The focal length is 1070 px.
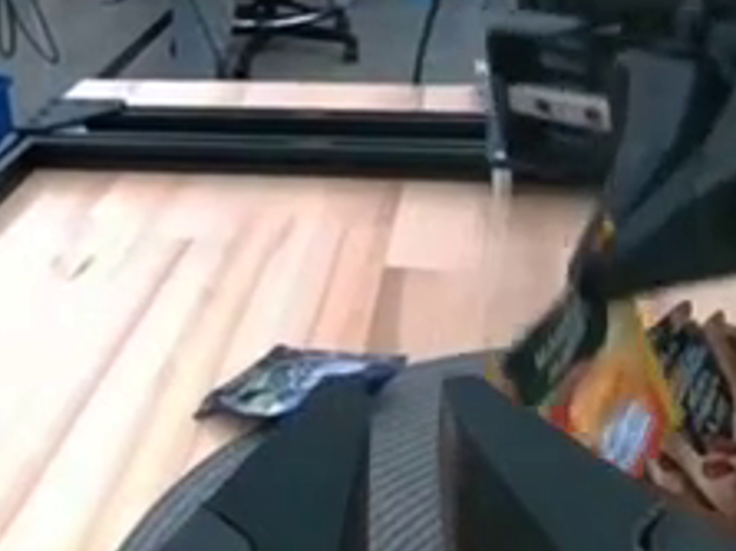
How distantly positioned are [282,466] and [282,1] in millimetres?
3573

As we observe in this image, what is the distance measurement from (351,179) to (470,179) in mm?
75

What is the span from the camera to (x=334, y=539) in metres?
0.07

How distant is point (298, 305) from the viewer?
54.2 cm

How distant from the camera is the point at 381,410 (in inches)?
18.03

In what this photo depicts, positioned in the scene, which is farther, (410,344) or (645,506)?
(410,344)

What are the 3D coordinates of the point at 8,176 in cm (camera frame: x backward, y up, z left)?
(-67.1, 6.3, 23.1)

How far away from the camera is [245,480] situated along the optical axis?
80 mm

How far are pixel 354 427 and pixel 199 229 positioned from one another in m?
0.54

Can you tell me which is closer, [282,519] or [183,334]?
[282,519]

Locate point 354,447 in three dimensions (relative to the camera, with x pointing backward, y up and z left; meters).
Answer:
(-0.087, -0.014, 0.001)

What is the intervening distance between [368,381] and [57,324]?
17.3 centimetres

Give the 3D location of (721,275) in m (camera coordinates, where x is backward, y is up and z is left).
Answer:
(-0.296, 0.000, -0.096)

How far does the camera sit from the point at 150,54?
11.141 ft

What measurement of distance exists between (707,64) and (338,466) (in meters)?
0.26

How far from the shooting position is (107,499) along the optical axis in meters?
0.41

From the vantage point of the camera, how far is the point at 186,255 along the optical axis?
1.938ft

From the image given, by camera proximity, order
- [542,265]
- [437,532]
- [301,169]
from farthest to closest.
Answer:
[301,169]
[542,265]
[437,532]

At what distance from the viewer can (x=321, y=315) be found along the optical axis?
0.54 m

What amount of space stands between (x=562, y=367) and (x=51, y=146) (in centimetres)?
51.2

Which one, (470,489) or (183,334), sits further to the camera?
(183,334)

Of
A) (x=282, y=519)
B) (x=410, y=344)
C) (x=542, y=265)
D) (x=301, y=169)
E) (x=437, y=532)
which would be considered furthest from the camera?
(x=301, y=169)

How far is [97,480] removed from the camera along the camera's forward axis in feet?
1.39
